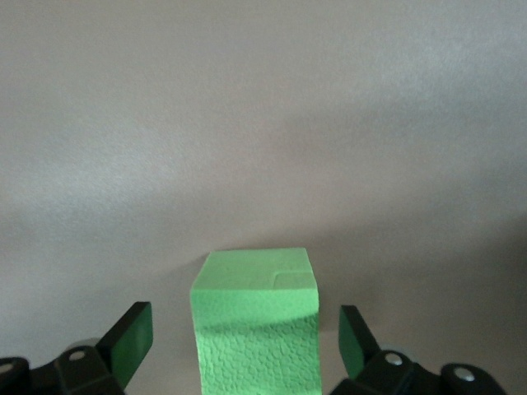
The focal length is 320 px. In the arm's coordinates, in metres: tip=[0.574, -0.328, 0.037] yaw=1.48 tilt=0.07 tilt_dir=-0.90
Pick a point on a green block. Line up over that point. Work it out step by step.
Green block: at (256, 316)
Spot straight below the gripper: (245, 321)
Offset right in the image ≈ 0.007 m
Offset up in the image ≈ 0.012 m
Image right, in the arm's axes = (cos(yaw), sin(yaw)) = (cos(1.48), sin(1.48)) = (0.091, 0.996)
Image up, in the arm's axes = (-sin(yaw), cos(yaw)) = (-0.996, 0.091)
Move = offset right * image right + offset up * image up = 0.007 * (0.091, 0.996) + 0.012 * (-0.996, 0.091) = (-0.011, 0.008) m
New position = tip + move = (0.574, -0.328) + (-0.011, 0.008) = (0.563, -0.320) m
Distance to move = sqrt((-0.011)^2 + 0.008^2) = 0.014 m
Lined up already (within 0.02 m)? 0.014 < 0.02, so yes
